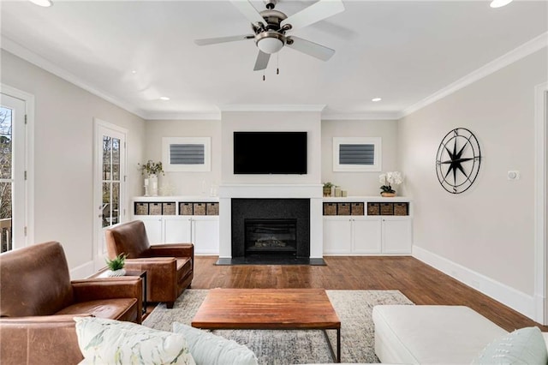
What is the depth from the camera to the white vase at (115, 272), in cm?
254.5
